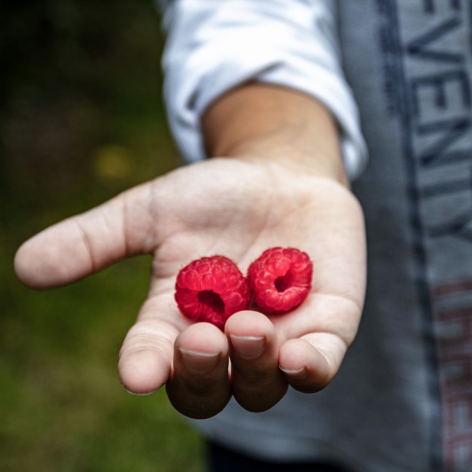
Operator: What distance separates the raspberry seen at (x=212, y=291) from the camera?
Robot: 248 mm
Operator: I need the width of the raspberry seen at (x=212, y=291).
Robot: 20 mm
